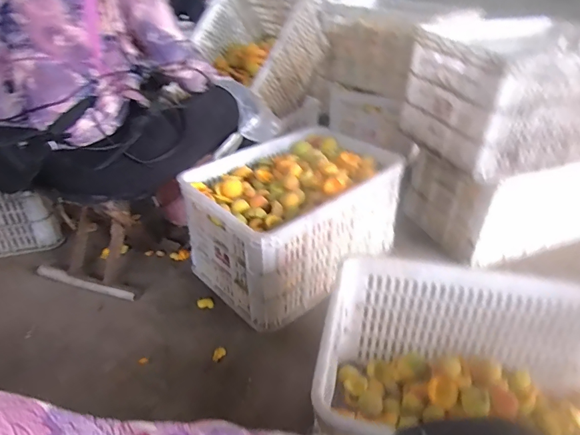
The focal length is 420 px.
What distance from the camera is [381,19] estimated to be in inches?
56.17

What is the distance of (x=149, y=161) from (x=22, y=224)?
1.483ft

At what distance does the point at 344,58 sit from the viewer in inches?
63.00

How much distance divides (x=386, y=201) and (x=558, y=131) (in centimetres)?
41.1

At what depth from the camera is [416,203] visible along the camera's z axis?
1.12 m

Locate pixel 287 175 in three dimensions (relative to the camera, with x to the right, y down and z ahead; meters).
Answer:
(-0.006, -0.101, 1.025)

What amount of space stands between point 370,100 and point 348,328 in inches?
39.78

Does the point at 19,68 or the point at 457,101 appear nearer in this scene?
the point at 19,68

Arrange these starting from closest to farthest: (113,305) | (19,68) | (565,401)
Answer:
(565,401) → (19,68) → (113,305)

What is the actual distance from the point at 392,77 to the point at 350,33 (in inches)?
8.88

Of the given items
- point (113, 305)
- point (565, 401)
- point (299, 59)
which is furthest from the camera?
point (299, 59)

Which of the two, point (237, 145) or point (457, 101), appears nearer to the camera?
point (457, 101)

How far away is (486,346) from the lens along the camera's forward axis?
0.78m

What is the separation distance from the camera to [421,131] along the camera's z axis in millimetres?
1073

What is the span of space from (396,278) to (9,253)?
1.03 m

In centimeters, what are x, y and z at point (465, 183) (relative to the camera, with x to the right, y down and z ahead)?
(42.0, -8.2, 101.4)

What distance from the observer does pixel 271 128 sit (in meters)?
1.24

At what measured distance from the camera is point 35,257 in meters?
1.16

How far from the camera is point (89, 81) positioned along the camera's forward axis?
2.806ft

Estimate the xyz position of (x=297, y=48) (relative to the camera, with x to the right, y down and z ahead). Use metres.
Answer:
(0.023, -0.536, 1.341)

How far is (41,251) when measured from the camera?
118.1 centimetres

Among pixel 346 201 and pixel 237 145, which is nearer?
pixel 346 201

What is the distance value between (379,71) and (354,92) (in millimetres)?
121
